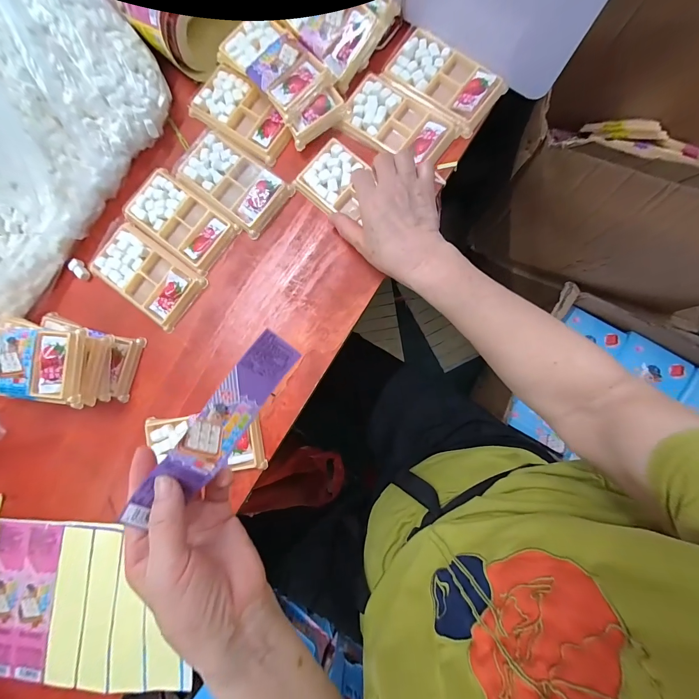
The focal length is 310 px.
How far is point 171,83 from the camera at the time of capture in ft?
1.362

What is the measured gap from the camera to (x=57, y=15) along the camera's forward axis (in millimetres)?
342

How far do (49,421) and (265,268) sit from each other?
0.367 meters

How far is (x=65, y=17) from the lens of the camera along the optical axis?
346 millimetres

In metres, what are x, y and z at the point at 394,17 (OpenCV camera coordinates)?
(0.056, -0.411, 0.389)

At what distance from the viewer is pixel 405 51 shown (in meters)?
0.385

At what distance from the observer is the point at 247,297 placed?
0.385 m

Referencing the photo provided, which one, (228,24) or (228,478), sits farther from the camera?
(228,24)

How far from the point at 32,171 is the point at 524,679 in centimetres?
63.7

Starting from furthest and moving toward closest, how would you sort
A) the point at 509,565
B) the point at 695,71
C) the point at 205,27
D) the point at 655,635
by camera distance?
the point at 695,71
the point at 205,27
the point at 509,565
the point at 655,635

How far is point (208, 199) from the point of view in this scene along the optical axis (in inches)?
15.24

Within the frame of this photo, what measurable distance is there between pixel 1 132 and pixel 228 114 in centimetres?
24.2

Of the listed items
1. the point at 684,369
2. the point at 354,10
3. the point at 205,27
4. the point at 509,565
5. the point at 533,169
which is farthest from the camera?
the point at 684,369

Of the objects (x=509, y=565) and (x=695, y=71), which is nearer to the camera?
(x=509, y=565)

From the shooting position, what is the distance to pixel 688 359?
678 millimetres

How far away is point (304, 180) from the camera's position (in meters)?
0.382

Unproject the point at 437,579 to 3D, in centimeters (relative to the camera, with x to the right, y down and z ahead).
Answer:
(7.6, 19.9, 27.2)

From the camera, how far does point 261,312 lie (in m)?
0.378

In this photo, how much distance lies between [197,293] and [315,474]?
0.405 m

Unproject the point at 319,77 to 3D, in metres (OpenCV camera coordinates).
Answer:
(-0.035, -0.314, 0.362)

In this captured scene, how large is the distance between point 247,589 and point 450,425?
1.096 feet

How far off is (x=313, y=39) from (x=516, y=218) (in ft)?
1.390

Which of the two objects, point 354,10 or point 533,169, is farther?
point 533,169
